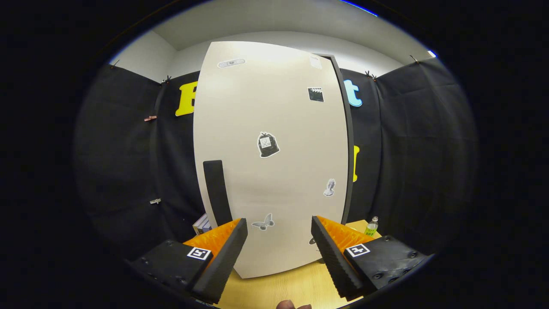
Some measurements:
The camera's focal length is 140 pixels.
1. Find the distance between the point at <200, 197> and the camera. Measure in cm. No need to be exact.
~78 centimeters.
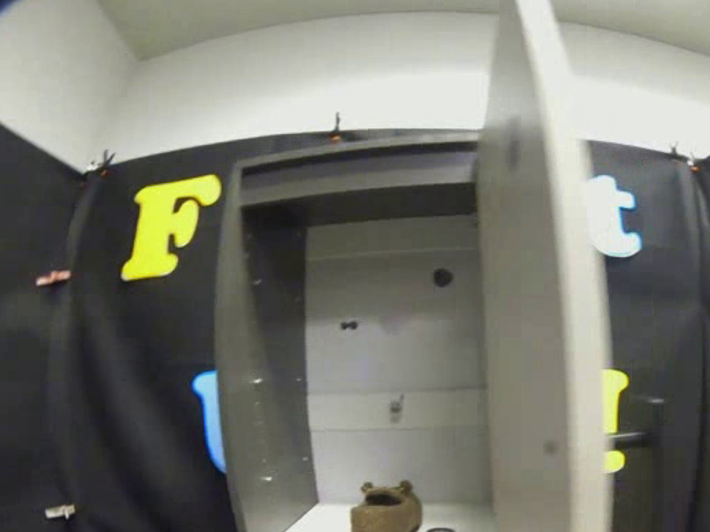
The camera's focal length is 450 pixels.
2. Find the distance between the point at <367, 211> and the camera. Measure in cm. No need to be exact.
~75 centimeters.
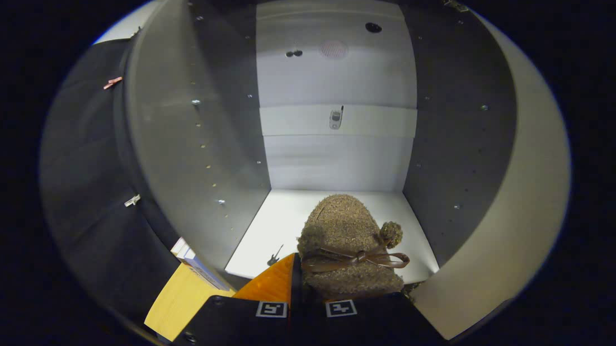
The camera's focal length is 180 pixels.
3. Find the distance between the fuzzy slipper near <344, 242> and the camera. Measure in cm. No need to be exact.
~12 centimeters.
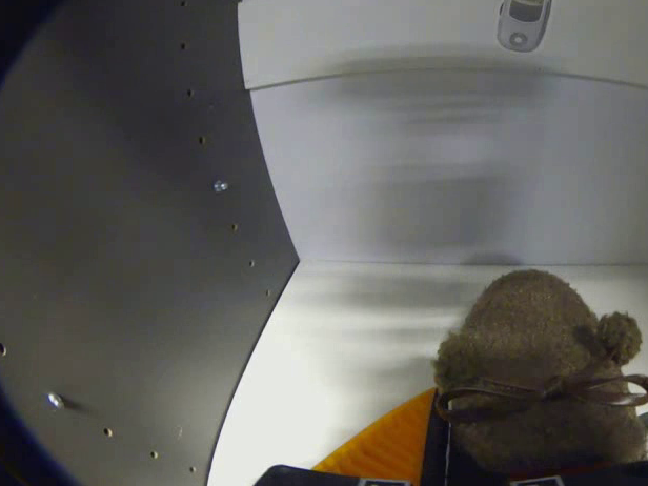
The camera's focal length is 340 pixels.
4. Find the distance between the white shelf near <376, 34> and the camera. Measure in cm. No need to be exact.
~15 centimeters.
